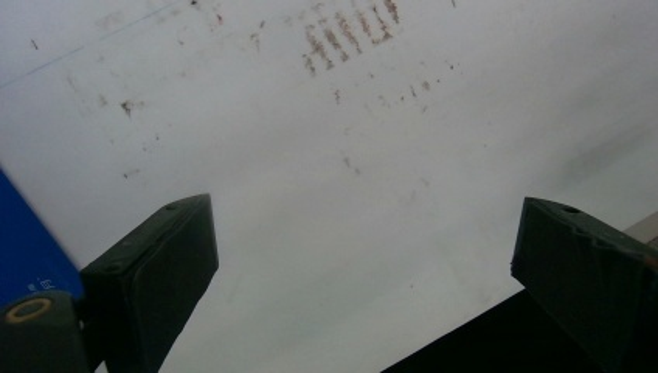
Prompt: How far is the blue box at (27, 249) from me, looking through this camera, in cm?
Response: 19.0cm

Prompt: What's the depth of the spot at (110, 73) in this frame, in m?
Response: 0.203m

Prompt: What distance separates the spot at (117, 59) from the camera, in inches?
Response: 8.0in

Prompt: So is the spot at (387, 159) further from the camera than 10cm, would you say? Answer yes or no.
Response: yes

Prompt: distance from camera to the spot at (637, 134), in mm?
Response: 268mm

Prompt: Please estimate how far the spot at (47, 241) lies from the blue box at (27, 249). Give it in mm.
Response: 16mm

